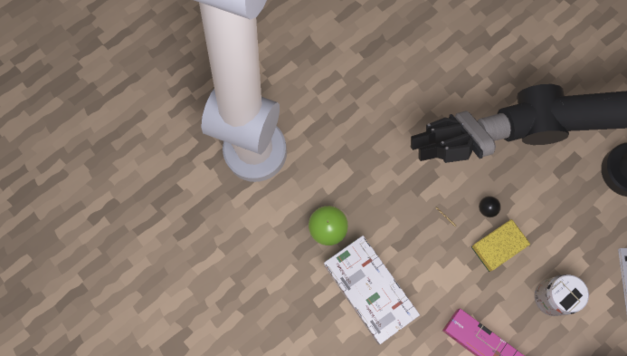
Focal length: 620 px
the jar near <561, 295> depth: 100.9 centimetres
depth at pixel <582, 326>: 108.7 centimetres
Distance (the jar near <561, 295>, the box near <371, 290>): 31.4 centimetres
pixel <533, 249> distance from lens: 112.6 centimetres
